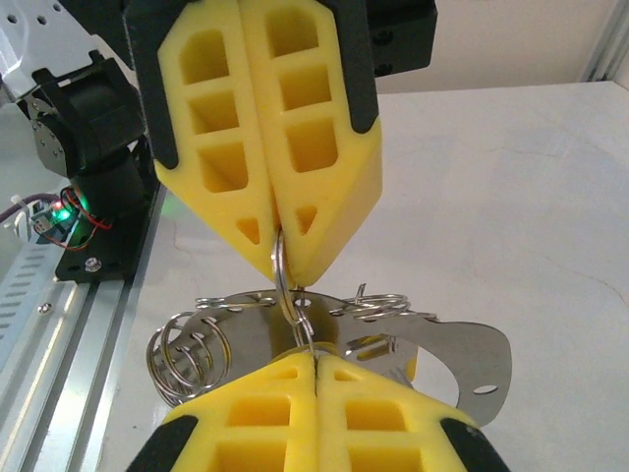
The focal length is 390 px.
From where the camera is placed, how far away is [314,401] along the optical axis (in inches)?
2.72

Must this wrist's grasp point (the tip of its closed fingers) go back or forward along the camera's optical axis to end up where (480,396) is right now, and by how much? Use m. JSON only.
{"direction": "forward", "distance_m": 0.057}

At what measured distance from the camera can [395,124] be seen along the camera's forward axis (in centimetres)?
54.5

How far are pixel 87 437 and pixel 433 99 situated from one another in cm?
59.2

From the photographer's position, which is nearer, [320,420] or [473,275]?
[320,420]

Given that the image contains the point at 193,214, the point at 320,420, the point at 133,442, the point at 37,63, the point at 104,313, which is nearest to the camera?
the point at 320,420

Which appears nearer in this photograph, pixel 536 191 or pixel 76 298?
pixel 76 298

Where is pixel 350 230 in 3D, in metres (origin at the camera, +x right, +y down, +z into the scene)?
(0.009, -0.001, 0.092)

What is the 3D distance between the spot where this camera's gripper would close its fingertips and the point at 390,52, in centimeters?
10.3

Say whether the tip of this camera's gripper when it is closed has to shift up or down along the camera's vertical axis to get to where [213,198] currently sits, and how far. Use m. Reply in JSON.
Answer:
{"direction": "up", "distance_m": 0.042}

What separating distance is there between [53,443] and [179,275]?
0.488ft

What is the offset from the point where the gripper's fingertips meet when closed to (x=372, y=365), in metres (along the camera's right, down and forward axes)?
(0.019, 0.011, 0.038)

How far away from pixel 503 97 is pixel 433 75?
127 mm

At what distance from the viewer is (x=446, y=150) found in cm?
49.3

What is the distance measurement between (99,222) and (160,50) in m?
0.341

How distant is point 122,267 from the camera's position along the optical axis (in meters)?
0.343

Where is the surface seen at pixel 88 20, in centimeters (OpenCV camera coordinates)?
(-6.1, -5.9, 10.5)

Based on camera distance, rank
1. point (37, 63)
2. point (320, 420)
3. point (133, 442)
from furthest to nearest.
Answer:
point (37, 63)
point (133, 442)
point (320, 420)

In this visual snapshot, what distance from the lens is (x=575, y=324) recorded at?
0.308 metres

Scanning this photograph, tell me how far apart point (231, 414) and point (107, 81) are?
330 mm

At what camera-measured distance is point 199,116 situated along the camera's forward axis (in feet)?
0.280

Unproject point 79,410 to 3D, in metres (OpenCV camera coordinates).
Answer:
(-0.161, 0.120, 0.264)

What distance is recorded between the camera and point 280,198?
82mm

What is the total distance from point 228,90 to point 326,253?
4.1cm

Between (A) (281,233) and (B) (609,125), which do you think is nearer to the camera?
(A) (281,233)

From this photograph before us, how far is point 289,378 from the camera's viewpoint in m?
0.081

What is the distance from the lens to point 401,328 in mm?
127
